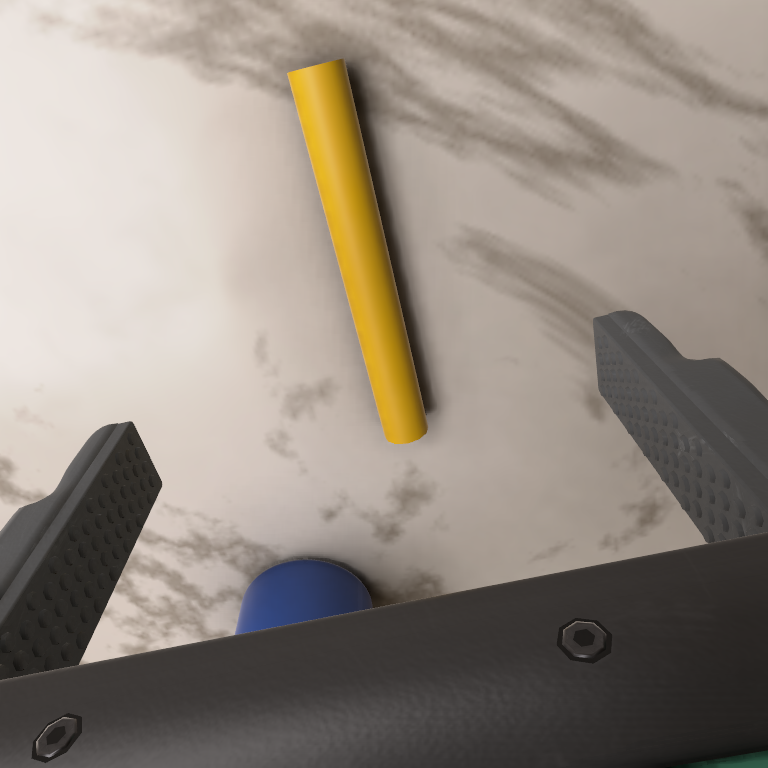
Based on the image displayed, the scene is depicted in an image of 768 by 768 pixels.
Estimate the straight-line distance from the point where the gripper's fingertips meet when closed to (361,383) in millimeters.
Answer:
73

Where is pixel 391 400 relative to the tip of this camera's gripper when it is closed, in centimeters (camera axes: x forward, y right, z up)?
(5.8, 0.7, 0.0)

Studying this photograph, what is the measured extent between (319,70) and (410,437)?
117 millimetres

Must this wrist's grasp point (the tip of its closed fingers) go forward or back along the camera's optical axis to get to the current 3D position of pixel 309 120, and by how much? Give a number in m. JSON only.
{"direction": "forward", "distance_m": 0.019}

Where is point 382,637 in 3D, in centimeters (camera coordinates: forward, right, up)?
(6.2, 0.0, -2.5)

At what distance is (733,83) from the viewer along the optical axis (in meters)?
0.184

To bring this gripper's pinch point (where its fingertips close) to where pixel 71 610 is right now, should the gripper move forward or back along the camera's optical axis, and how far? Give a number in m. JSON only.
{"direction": "back", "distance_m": 0.039}

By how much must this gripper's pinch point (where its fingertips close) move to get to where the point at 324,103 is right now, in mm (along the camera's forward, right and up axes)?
(16, -12, 80)

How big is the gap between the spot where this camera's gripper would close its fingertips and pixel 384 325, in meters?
0.052

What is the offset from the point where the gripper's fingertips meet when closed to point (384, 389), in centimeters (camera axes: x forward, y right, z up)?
(5.7, 0.5, 0.3)

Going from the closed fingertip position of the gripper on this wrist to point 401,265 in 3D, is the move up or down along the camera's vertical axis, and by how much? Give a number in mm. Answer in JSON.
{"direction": "up", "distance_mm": 44}

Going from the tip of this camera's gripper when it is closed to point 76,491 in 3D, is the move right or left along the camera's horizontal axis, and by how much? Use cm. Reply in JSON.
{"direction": "left", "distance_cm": 5.8}

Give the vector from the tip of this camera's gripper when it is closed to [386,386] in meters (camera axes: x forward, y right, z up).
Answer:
(0.056, 0.005, 0.004)

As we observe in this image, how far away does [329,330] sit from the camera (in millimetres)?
215

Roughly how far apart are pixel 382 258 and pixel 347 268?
11 millimetres

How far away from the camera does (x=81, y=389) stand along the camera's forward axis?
0.729 ft

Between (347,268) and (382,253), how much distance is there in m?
0.012

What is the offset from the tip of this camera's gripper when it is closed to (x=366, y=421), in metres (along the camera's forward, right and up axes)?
(0.080, -0.002, -0.009)

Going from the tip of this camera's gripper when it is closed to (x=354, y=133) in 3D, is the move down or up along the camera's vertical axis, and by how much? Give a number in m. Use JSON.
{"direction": "up", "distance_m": 0.075}

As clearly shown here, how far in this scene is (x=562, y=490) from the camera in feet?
0.819
